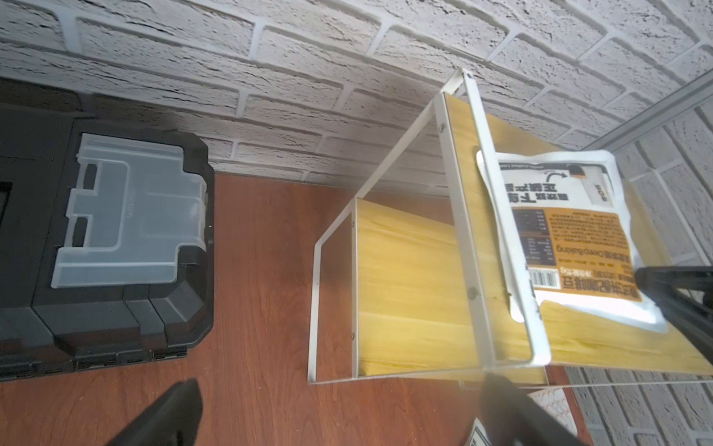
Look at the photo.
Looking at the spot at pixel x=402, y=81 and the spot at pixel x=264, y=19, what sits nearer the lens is the spot at pixel x=264, y=19.
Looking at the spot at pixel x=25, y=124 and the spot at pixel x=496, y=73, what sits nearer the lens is the spot at pixel x=25, y=124.
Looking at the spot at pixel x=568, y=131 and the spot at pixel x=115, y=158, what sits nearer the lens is the spot at pixel x=115, y=158.
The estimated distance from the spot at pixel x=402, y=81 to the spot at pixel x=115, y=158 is thirty-five centimetres.
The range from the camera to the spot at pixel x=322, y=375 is forty-five centimetres.
